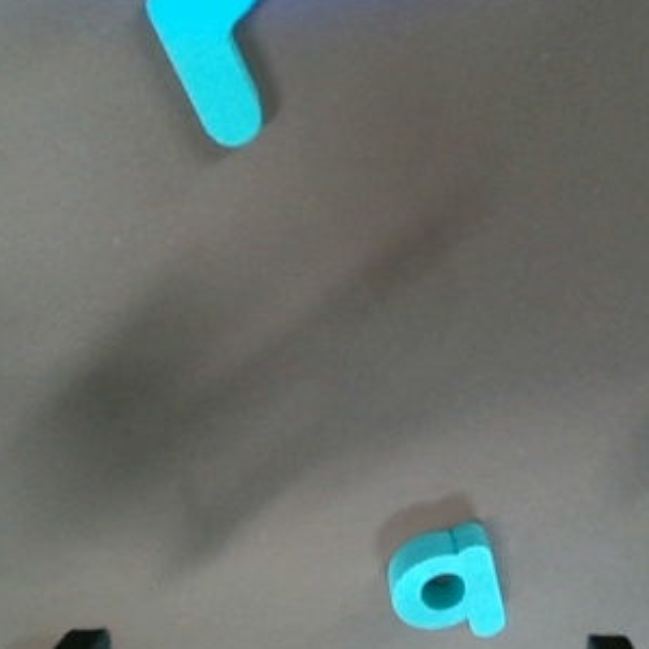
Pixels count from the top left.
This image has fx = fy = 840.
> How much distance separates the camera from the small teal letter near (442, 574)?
approximately 0.196 m
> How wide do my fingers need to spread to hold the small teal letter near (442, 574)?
approximately 0.024 m
